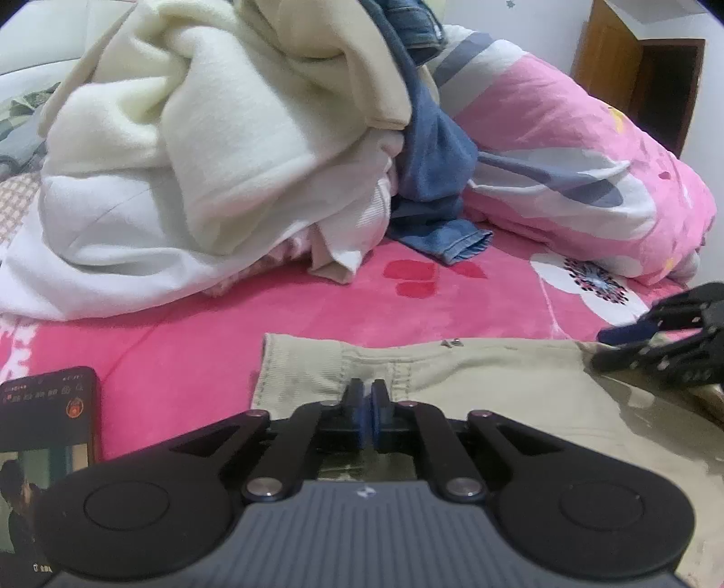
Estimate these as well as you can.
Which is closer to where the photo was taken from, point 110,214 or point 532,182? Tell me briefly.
Point 110,214 is closest.
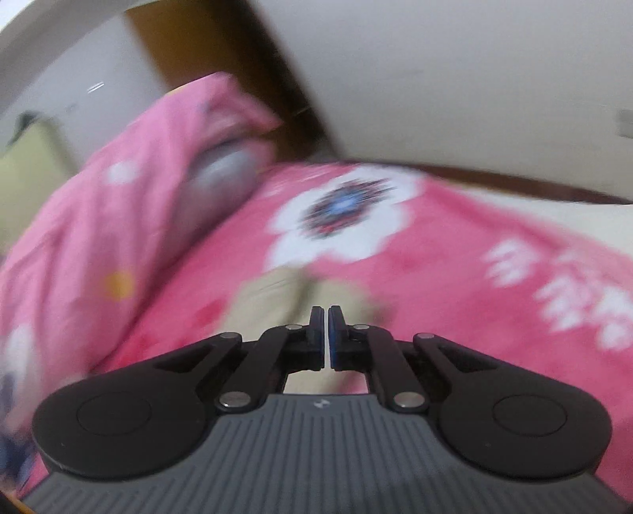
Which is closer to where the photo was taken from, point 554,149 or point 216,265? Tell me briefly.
Point 216,265 is closest.
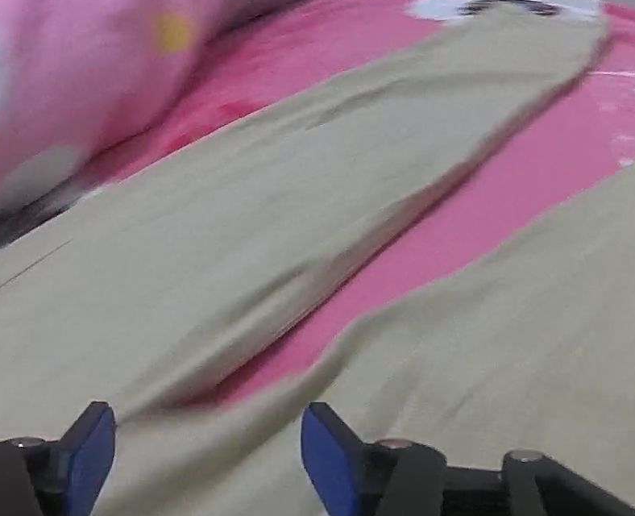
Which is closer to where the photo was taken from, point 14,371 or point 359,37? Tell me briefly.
Point 14,371 is closest.
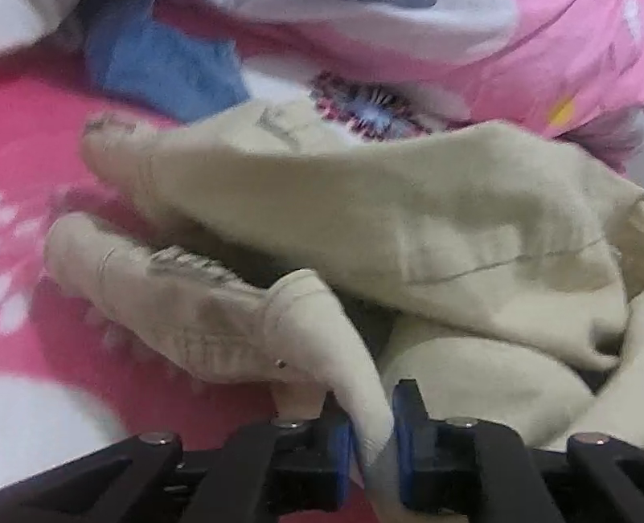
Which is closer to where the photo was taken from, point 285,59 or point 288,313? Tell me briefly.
Point 288,313 is closest.
